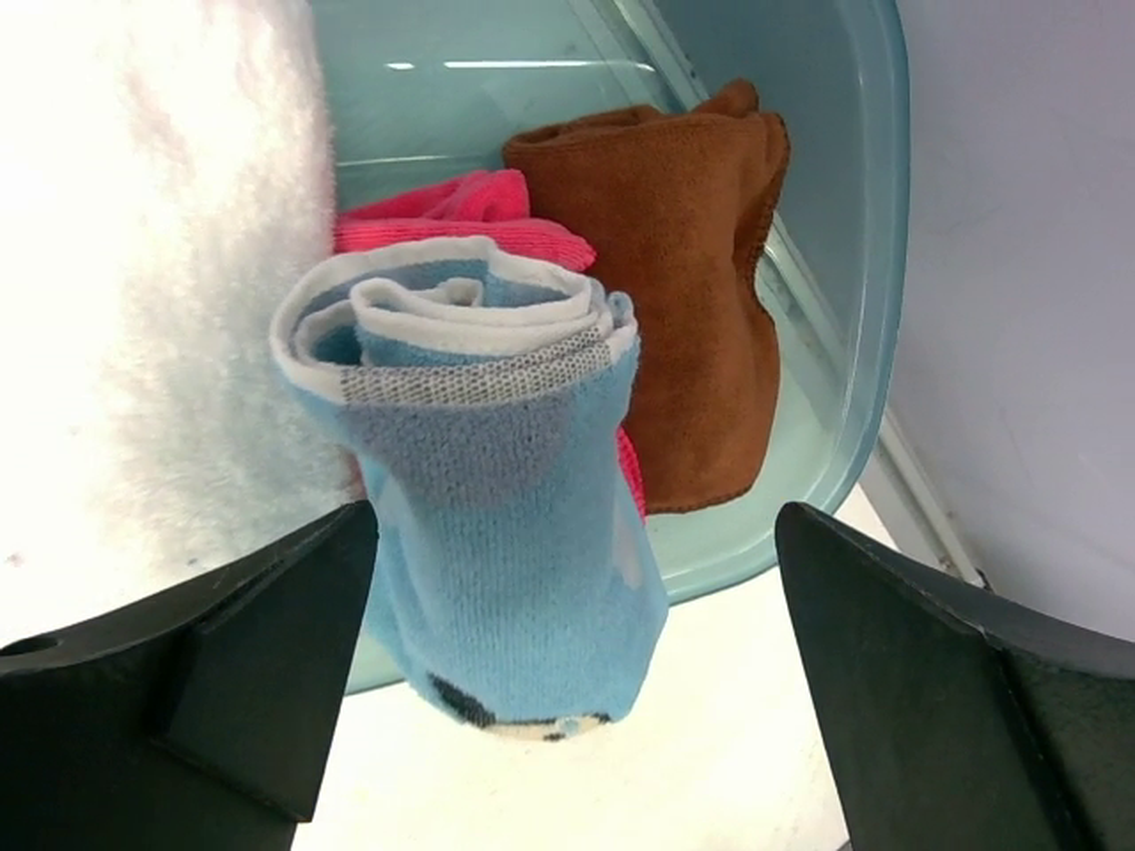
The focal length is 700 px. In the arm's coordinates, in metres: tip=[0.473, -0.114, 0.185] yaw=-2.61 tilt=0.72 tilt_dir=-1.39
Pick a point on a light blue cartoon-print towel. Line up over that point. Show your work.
Light blue cartoon-print towel: at (481, 499)
Going straight down, the gripper lands at: (562, 506)
Error right in the picture: about -0.018 m
Error up in the picture: about 0.003 m
Picture right, in the arm's axes = (cos(yaw), sin(yaw)) = (cos(-2.61), sin(-2.61)) = (-0.862, -0.507)
Picture up, in the arm's axes = (-sin(yaw), cos(yaw)) = (0.507, -0.862)
Move = error right * picture right + error up * picture up = -0.018 * (-0.862, -0.507) + 0.003 * (0.507, -0.862) = (0.017, 0.007) m
Target = tip + move = (0.473, -0.114) + (0.017, 0.007) = (0.490, -0.107) m
Length of the move = sqrt(0.017^2 + 0.007^2) = 0.018 m
Lined up before the move (within 0.02 m)? 0.018 < 0.02, so yes
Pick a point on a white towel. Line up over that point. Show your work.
White towel: at (144, 266)
Going straight down, the gripper lands at: (562, 506)
Error right in the picture: about -0.091 m
Error up in the picture: about 0.055 m
Picture right, in the arm's axes = (cos(yaw), sin(yaw)) = (cos(-2.61), sin(-2.61)) = (-0.862, -0.507)
Picture up, in the arm's axes = (-sin(yaw), cos(yaw)) = (0.507, -0.862)
Move = error right * picture right + error up * picture up = -0.091 * (-0.862, -0.507) + 0.055 * (0.507, -0.862) = (0.106, -0.001) m
Target = tip + move = (0.473, -0.114) + (0.106, -0.001) = (0.579, -0.115) m
Length of the move = sqrt(0.106^2 + (-0.001)^2) = 0.106 m
Lined up before the move (within 0.02 m)? 0.106 >= 0.02, so no
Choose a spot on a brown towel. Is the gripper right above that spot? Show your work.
Brown towel: at (683, 266)
Going straight down, the gripper lands at: (562, 506)
Error right in the picture: about 0.064 m
Error up in the picture: about 0.056 m
Picture right, in the arm's axes = (cos(yaw), sin(yaw)) = (cos(-2.61), sin(-2.61)) = (-0.862, -0.507)
Picture up, in the arm's axes = (-sin(yaw), cos(yaw)) = (0.507, -0.862)
Move = error right * picture right + error up * picture up = 0.064 * (-0.862, -0.507) + 0.056 * (0.507, -0.862) = (-0.027, -0.081) m
Target = tip + move = (0.473, -0.114) + (-0.027, -0.081) = (0.446, -0.195) m
Length of the move = sqrt((-0.027)^2 + (-0.081)^2) = 0.085 m
Lined up (within 0.02 m)? 0.085 >= 0.02, so no
